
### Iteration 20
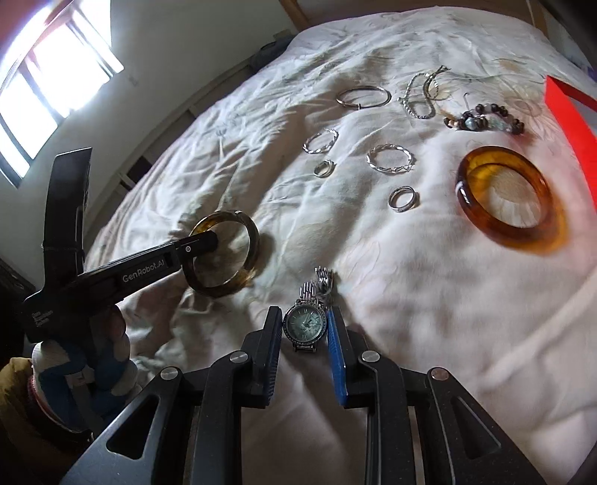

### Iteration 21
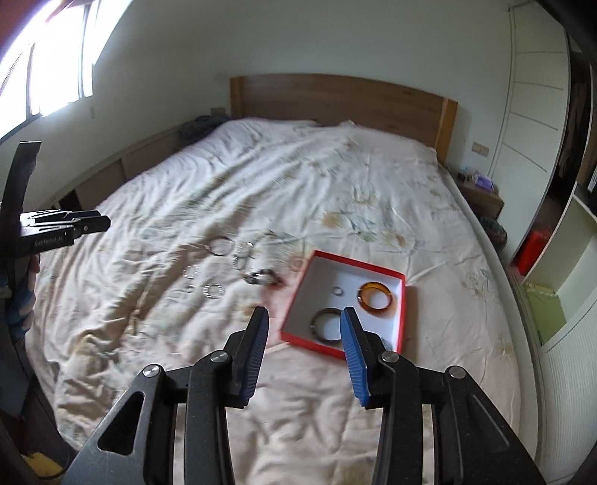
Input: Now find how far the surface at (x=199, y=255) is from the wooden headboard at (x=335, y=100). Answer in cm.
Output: about 161.2 cm
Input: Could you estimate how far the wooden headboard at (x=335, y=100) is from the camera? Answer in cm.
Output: about 148.8 cm
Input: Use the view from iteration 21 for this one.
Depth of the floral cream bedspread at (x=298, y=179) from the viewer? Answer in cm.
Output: about 86.5 cm
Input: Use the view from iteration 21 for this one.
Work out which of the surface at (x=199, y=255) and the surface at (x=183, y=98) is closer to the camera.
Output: the surface at (x=199, y=255)
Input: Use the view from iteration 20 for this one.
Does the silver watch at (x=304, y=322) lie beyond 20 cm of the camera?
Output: no
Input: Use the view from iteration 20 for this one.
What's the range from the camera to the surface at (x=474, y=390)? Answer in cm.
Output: about 7.1 cm
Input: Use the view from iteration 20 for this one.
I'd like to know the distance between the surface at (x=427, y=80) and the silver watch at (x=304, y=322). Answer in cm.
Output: about 32.2 cm
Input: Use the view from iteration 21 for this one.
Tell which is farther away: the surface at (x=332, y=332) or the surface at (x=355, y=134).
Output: the surface at (x=355, y=134)
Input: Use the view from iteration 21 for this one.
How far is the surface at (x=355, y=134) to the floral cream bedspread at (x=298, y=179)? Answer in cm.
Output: about 69.7 cm
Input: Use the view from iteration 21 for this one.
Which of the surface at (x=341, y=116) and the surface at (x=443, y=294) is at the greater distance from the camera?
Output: the surface at (x=341, y=116)
